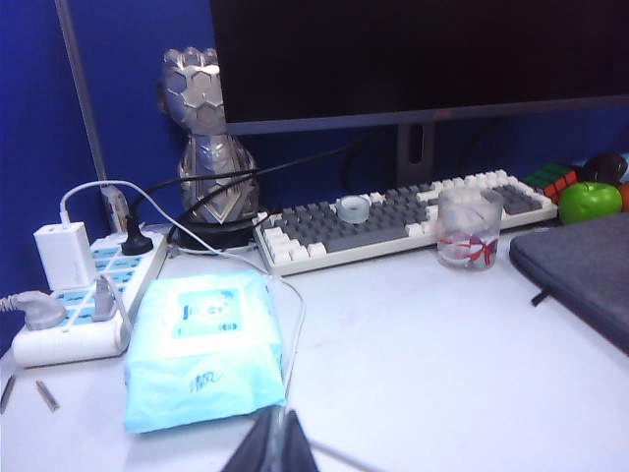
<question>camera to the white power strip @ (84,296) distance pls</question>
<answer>47.9 cm</answer>
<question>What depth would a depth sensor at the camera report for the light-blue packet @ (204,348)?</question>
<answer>35.8 cm</answer>
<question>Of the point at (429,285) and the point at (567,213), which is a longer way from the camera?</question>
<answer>the point at (567,213)</answer>
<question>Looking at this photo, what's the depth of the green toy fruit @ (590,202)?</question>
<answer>62.1 cm</answer>
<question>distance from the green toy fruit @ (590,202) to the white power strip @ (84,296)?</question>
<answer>65.1 cm</answer>
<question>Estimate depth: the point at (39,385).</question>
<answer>40.4 cm</answer>
